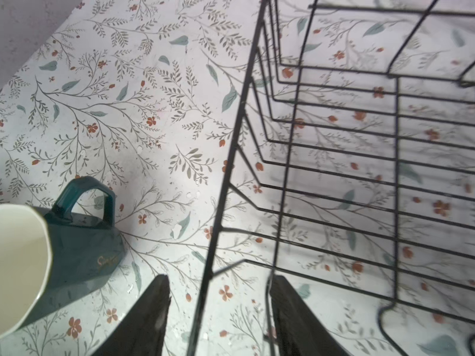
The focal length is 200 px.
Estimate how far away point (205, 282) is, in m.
0.114
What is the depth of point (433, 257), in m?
0.205
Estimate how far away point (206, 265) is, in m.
0.116
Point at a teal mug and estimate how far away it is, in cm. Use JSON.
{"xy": [31, 257], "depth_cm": 17.5}
